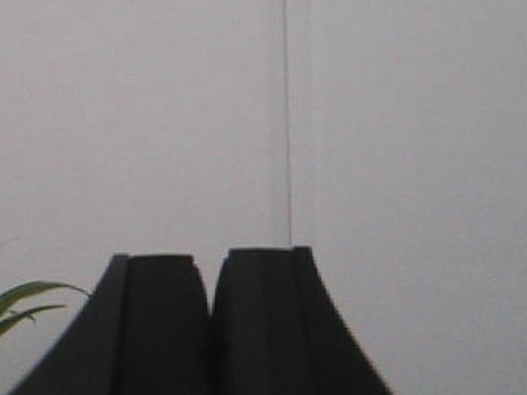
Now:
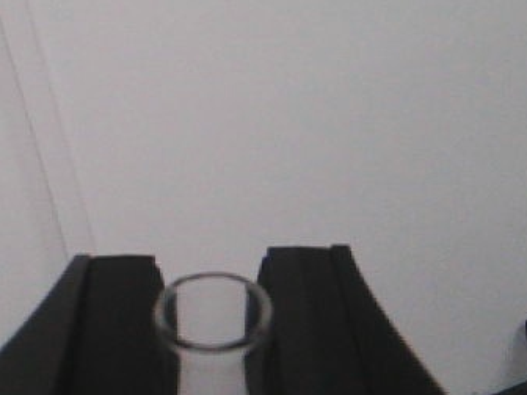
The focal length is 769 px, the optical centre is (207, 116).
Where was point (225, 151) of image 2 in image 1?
[444, 192]
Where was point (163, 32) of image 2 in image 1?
[414, 78]
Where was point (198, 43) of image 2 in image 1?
[442, 94]
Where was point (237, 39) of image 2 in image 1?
[477, 99]
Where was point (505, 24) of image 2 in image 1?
out of view
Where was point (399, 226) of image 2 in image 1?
out of view
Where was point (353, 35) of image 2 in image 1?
out of view
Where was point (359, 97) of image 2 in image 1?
out of view
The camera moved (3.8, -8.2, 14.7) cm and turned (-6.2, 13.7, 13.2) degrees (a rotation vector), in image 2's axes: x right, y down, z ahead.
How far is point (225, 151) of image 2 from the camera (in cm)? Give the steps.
In image 1: (444, 192)
Lens distortion: small
Without the rotation = (444, 192) rotated by (6.2, -13.7, -13.2) degrees = (255, 74)
Disparity in y = 74 - 151 = -77 px
Pixels from centre = 74 - 116 = -42 px
Depth = (focal length * move down - pixels from centre * move ahead) / disparity = (769 * (-8.2) - (-42) * 14.7) / (-77) = (-6305.8 - (-617.4)) / (-77) = -5688.4 / (-77) = 73.9 cm
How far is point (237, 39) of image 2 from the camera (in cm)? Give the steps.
In image 1: (477, 99)
Lens distortion: small
Without the rotation = (477, 99) rotated by (6.2, -13.7, -13.2) degrees = (267, -20)
Disparity in y = -20 - 39 = -59 px
Pixels from centre = -20 - 116 = -136 px
Depth = (focal length * move down - pixels from centre * move ahead) / disparity = (769 * (-8.2) - (-136) * 14.7) / (-59) = (-6305.8 - (-1999.2)) / (-59) = -4306.6 / (-59) = 73.0 cm
